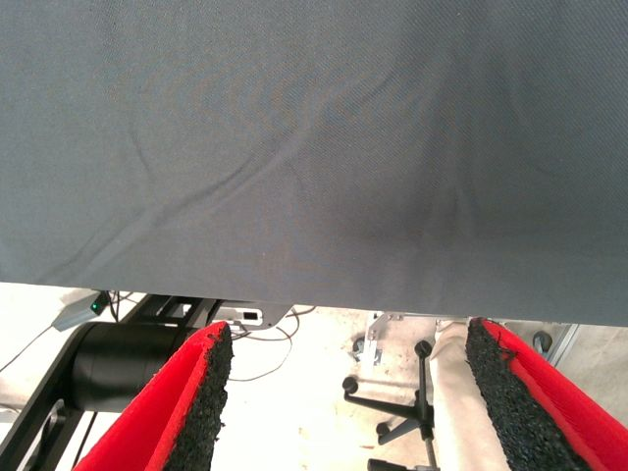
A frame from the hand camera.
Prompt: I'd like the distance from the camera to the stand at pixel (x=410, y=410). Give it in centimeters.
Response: around 173.0cm

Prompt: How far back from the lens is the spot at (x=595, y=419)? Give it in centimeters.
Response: around 6.4cm

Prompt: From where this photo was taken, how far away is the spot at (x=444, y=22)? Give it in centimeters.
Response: around 14.9cm

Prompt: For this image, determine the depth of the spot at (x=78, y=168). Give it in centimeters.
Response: around 19.2cm

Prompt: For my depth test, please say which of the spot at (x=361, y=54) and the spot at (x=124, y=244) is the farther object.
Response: the spot at (x=124, y=244)

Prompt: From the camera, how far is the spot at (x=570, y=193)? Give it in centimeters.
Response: around 18.6cm

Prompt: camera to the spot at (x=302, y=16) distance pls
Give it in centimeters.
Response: around 15.1cm

